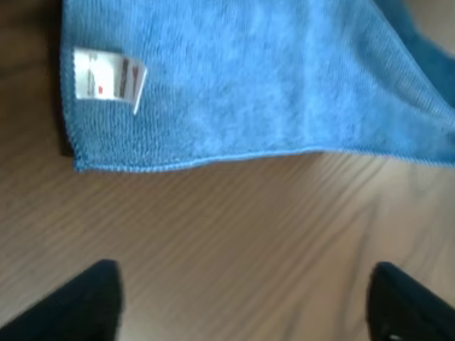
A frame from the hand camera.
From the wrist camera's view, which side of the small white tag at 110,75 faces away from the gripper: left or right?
left

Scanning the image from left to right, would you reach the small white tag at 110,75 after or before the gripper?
before

